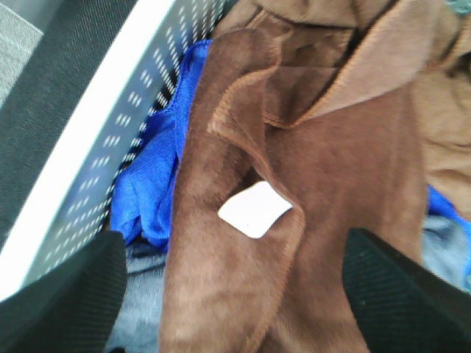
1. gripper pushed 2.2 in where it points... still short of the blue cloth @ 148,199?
Yes
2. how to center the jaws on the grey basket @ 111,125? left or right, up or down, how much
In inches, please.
Left by 1.8 in, up by 1.4 in
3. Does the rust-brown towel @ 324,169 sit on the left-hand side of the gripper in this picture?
No
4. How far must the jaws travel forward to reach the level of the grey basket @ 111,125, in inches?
Around 1.2 in
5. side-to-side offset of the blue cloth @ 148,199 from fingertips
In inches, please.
Left by 1.8 in
